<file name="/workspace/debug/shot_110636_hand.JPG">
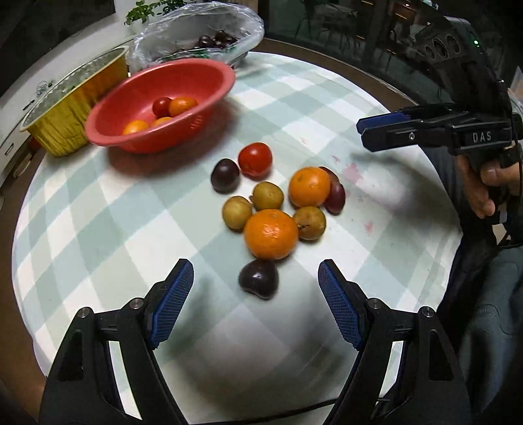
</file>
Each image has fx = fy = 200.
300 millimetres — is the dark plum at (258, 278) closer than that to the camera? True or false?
true

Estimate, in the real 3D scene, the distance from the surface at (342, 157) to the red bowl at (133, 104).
304 millimetres

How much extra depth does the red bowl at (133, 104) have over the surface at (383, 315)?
173 millimetres

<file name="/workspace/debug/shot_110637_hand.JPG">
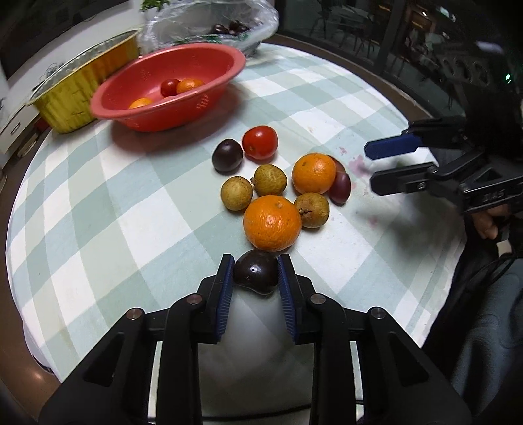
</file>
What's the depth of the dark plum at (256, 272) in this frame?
111 millimetres

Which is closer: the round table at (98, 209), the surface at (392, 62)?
the round table at (98, 209)

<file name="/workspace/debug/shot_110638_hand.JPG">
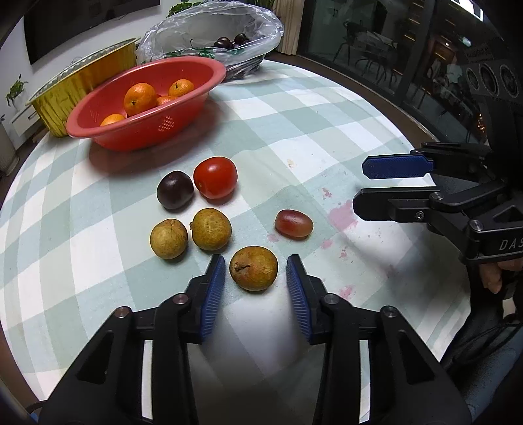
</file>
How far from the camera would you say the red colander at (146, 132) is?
153 millimetres

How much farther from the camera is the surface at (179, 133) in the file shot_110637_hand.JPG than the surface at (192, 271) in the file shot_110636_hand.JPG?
86 millimetres

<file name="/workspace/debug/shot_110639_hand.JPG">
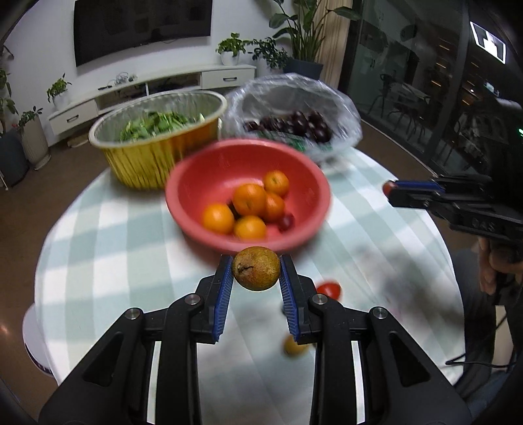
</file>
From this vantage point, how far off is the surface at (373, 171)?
387 millimetres

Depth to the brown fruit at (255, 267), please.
104 millimetres

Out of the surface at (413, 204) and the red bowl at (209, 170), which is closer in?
the surface at (413, 204)

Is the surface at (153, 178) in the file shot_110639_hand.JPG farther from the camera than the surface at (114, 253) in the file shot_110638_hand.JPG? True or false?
true

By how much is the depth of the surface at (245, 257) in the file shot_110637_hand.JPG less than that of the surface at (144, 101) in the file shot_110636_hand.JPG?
128 millimetres

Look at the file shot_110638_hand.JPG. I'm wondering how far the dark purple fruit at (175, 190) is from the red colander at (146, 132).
72 millimetres

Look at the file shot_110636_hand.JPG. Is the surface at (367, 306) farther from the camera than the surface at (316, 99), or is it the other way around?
the surface at (316, 99)

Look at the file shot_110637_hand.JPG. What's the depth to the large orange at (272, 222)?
123 millimetres

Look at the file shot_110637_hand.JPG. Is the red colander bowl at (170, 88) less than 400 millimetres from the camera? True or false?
true

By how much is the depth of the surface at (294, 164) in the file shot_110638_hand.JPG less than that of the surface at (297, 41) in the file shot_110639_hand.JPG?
1318 millimetres

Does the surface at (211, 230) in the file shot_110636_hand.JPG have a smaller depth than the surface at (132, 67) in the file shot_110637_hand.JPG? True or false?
true

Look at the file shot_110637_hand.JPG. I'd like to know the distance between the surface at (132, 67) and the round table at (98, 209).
218 millimetres

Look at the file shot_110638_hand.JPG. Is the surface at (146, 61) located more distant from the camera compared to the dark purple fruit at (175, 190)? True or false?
true

